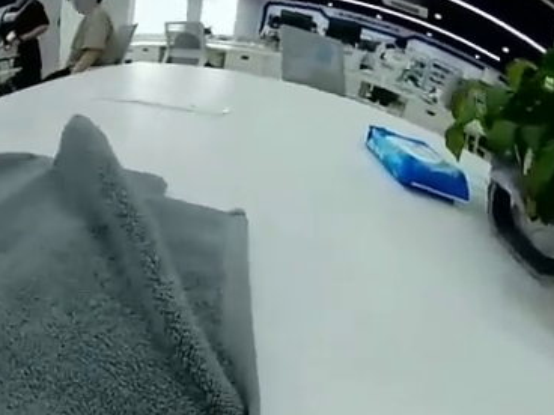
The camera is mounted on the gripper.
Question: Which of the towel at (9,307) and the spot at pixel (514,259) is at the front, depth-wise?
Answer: towel at (9,307)

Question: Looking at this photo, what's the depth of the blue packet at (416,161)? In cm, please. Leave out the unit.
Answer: 38.0

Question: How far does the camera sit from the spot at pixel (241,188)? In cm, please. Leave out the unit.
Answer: 27.2

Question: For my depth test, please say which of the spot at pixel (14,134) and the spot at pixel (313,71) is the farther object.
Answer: spot at pixel (313,71)

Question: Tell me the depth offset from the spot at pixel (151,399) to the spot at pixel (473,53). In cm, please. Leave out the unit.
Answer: 424.7

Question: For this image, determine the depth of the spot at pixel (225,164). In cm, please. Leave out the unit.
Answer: 31.3

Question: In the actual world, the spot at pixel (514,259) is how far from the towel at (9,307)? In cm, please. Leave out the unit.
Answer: 46.6

